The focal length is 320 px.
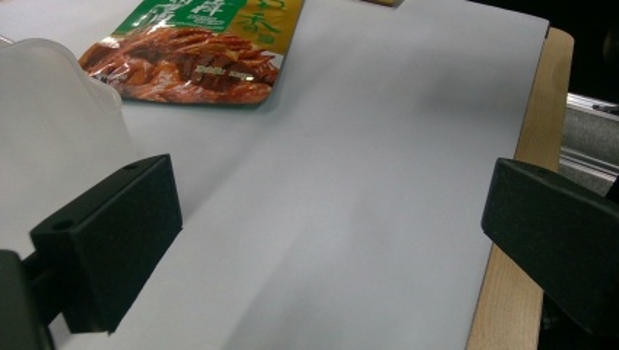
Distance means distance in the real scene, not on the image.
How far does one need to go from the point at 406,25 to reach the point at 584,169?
0.91 m

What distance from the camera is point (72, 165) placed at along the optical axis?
133 millimetres

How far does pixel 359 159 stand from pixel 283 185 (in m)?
0.05

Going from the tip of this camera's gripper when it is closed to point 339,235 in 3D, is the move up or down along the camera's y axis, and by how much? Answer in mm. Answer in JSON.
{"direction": "down", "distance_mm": 29}

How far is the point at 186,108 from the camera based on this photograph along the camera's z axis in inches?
8.98

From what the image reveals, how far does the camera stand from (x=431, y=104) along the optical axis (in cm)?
24.3

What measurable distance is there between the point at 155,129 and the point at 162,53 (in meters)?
0.08

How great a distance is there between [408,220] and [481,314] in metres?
0.05

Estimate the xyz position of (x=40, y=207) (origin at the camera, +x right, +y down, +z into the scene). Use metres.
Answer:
(-0.112, 0.014, 0.130)

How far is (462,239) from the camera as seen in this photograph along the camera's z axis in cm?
16.5

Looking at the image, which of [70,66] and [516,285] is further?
[516,285]

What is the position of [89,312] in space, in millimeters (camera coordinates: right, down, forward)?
(-42, 26, 60)

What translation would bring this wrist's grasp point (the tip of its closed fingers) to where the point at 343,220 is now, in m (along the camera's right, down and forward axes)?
(0.008, 0.023, 0.059)

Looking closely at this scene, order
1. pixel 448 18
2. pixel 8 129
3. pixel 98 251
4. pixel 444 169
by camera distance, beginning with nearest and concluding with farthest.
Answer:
1. pixel 98 251
2. pixel 8 129
3. pixel 444 169
4. pixel 448 18

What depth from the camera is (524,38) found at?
319 mm

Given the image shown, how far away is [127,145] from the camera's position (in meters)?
0.16

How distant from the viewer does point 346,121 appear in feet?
0.74

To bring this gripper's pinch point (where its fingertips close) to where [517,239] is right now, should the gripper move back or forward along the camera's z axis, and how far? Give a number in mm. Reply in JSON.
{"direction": "back", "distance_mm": 28}

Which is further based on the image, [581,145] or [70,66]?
[581,145]

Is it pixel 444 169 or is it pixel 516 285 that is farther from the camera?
pixel 444 169

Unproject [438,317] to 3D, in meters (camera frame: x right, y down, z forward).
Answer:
(0.057, 0.063, 0.139)

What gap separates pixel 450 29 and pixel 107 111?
0.32 m

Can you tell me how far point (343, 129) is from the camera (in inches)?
8.66

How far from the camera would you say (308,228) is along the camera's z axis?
0.547 ft

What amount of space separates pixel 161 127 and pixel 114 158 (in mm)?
67

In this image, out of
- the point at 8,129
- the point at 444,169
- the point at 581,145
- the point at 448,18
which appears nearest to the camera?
the point at 8,129

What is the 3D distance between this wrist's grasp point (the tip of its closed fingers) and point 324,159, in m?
0.09
